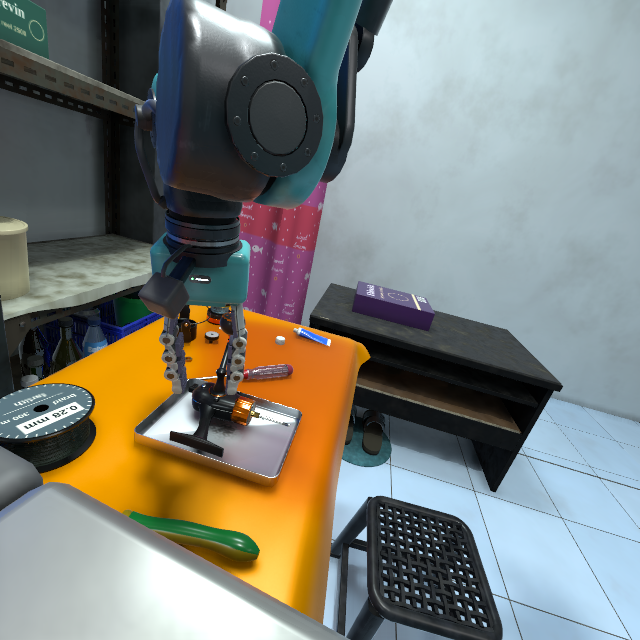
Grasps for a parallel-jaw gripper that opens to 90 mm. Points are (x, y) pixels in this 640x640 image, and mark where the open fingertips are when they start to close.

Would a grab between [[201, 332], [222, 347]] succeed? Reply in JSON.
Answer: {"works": true}

